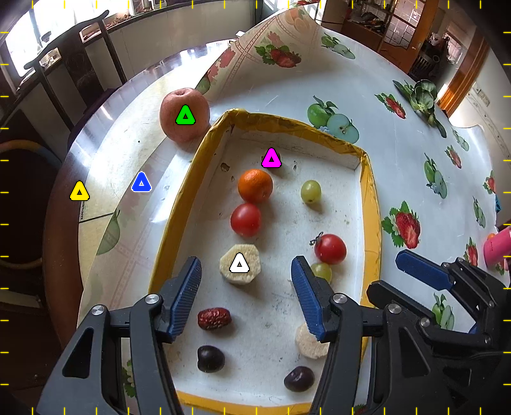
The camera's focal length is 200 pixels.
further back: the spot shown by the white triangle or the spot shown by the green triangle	the spot shown by the green triangle
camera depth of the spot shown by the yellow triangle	249 mm
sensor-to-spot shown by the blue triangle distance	211 mm
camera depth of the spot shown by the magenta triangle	215 mm
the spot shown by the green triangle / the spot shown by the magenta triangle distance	116 mm
